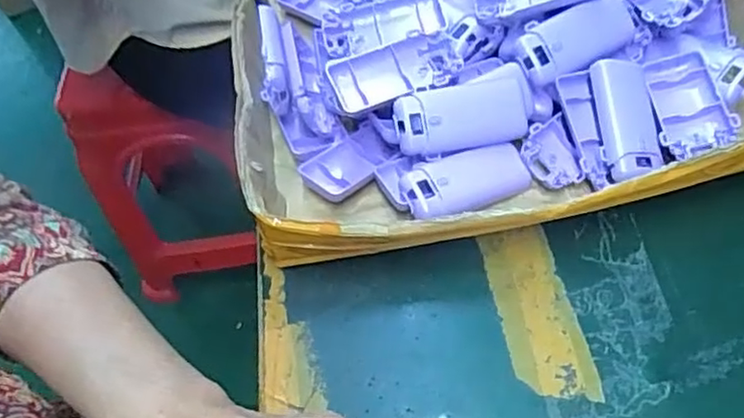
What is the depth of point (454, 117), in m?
0.424
